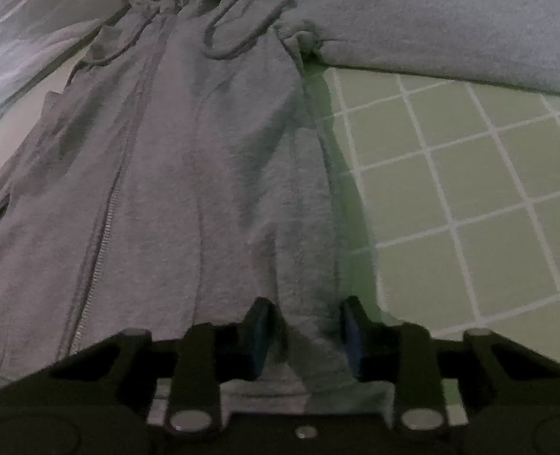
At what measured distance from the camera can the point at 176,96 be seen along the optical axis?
291 mm

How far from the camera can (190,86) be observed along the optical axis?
288mm

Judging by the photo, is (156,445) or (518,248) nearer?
(156,445)

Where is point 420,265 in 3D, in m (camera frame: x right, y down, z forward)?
(0.062, 0.017, 0.165)

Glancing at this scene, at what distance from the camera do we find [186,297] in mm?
182

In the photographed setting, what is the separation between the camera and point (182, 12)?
1.251 feet

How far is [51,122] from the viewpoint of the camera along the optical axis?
0.375 metres

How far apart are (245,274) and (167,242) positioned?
7.2cm

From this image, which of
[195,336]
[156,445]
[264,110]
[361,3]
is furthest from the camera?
[361,3]

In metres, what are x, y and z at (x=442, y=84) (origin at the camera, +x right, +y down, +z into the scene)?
(0.095, -0.085, 0.209)

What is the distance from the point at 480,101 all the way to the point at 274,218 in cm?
13.5

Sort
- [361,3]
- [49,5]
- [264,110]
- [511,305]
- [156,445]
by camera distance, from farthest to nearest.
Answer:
[49,5] > [361,3] > [264,110] > [511,305] > [156,445]

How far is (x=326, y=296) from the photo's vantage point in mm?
142

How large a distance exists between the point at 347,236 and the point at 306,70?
0.459 ft

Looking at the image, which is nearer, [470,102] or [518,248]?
[518,248]

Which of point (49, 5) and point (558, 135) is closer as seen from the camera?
point (558, 135)

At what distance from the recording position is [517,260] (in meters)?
0.146

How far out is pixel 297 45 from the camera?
257 mm

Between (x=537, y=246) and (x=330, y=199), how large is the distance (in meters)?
0.096

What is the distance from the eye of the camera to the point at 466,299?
149 mm

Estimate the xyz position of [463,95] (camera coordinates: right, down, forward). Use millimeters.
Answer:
(104, -76, 199)

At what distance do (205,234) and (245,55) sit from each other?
0.160 metres

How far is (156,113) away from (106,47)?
0.206m
